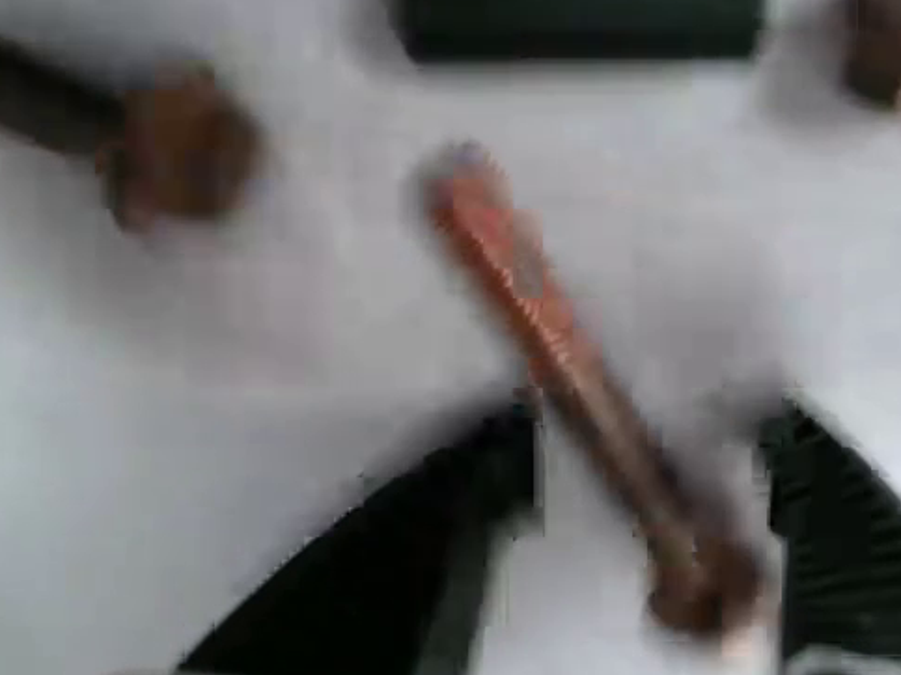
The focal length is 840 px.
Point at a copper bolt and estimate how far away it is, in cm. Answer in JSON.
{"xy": [569, 364], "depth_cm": 11.4}
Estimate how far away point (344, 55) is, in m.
0.101
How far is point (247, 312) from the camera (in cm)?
11.9
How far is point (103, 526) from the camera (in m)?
0.142
